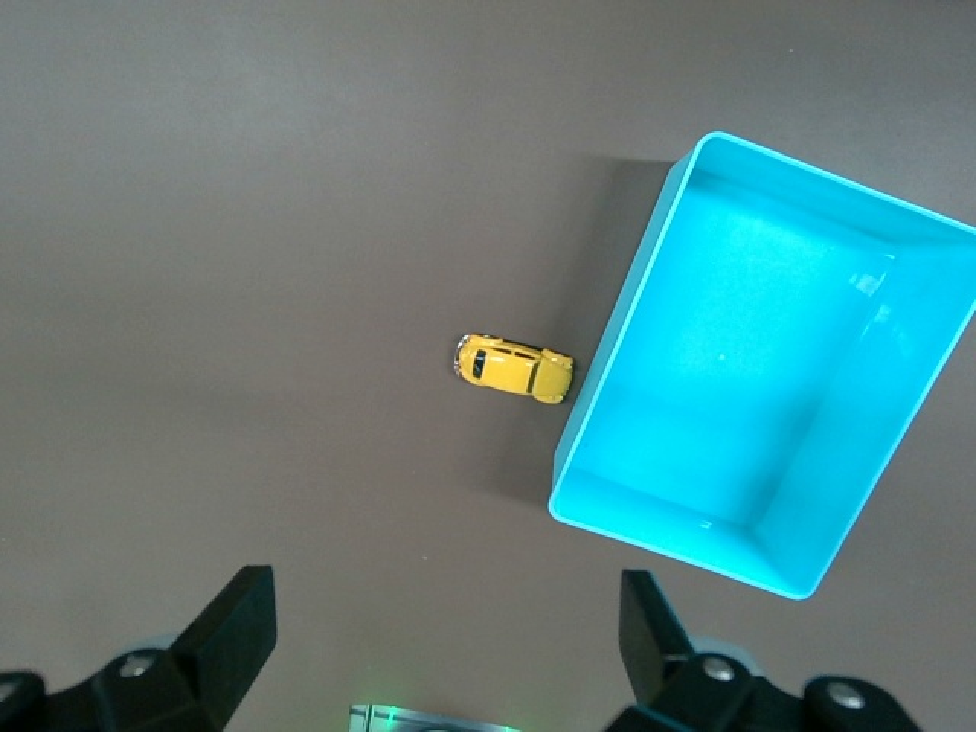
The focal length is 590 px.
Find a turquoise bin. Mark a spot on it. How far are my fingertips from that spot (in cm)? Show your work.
Where the fingertips would meet: pixel (452, 583), depth: about 16.4 cm
Turquoise bin: pixel (790, 316), depth: about 54.2 cm
Forward = object depth - fingertip depth = 54.2 - 16.4 = 37.8 cm
Right of the fingertips: about 28.7 cm
Down from the fingertips: about -10.8 cm
Distance = sqrt(forward^2 + right^2 + down^2) = sqrt(37.8^2 + 28.7^2 + (-10.8)^2) = 48.7 cm
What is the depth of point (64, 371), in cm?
58.3
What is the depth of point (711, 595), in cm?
61.7
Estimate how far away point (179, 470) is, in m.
0.604
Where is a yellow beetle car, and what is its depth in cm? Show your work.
Pixel: (493, 362)
Edge pixels: (457, 353), (570, 382)
Size in the image = sqrt((570 - 457)^2 + (382 - 353)^2) = 117 px
True size: about 10.9 cm
Distance = focal length * true size / size in the image = 590 * 10.9 / 117 = 55.0 cm
